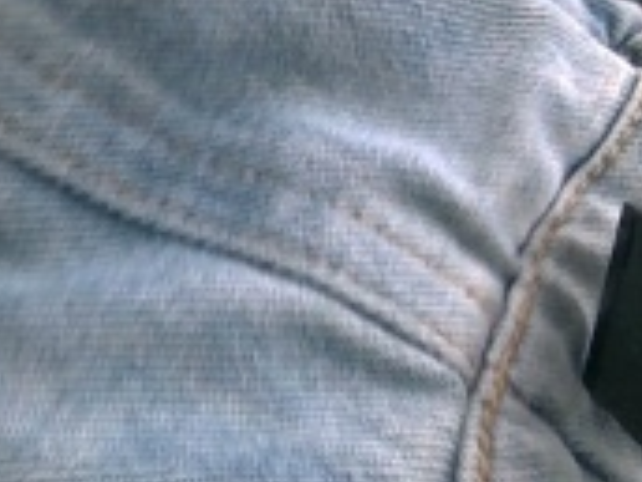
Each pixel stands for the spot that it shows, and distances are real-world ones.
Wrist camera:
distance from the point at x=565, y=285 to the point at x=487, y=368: 1.5 centimetres
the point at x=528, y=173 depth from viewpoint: 10.5 centimetres
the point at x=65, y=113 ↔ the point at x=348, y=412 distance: 4.2 centimetres
